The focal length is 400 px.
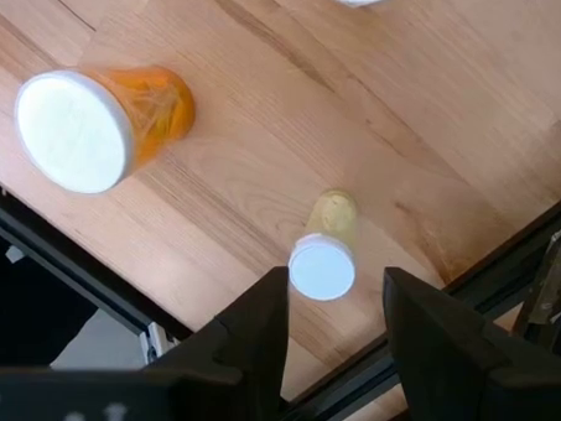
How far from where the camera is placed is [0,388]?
0.035m

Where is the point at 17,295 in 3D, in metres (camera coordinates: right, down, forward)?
(-0.180, 0.058, 0.283)

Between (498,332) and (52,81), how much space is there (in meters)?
0.148

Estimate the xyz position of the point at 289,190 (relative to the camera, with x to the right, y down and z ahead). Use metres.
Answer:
(0.005, -0.011, 0.209)

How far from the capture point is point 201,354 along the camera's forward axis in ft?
0.199

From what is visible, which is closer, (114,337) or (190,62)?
(190,62)

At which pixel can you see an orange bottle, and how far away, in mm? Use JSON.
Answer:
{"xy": [94, 121], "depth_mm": 141}

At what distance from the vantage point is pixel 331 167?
7.86 inches

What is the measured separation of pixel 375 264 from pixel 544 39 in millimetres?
129

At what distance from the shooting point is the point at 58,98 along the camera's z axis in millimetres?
139

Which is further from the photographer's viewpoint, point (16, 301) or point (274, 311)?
point (16, 301)

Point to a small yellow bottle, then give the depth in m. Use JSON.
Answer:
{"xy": [323, 255], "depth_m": 0.149}

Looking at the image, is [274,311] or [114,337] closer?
[274,311]

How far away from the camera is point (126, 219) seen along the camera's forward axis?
0.239m

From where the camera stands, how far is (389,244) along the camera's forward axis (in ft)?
0.688

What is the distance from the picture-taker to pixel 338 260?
0.149 metres

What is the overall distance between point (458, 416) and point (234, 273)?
0.183 meters

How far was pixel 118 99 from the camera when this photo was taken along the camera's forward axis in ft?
0.469

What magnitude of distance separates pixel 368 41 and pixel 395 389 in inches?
8.11
